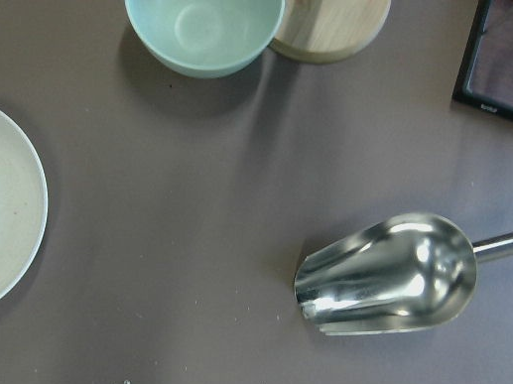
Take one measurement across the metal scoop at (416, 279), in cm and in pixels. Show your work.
True size: about 9.9 cm
Edge pixels: (412, 213), (420, 329)
Size in the image = sqrt((420 - 412)^2 + (329 - 213)^2) = 116 px
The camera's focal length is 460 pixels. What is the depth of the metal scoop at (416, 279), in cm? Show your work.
Distance from the camera = focal length * true size / size in the image = 460 * 9.9 / 116 = 39.3 cm
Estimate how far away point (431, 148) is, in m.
0.440
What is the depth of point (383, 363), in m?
0.412
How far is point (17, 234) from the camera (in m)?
0.407
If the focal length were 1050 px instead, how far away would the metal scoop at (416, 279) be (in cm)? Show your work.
Distance from the camera = focal length * true size / size in the image = 1050 * 9.9 / 116 = 89.6 cm
